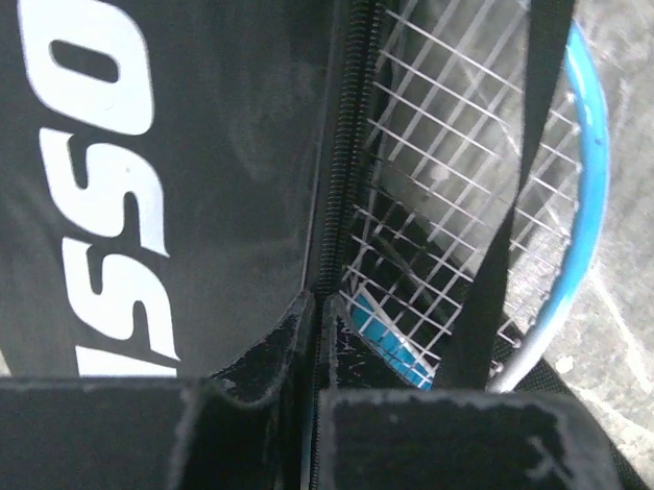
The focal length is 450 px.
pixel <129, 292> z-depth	191 mm
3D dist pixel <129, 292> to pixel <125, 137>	64 mm
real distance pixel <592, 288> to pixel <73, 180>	206 mm
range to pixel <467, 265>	177 mm
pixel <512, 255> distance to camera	173 mm
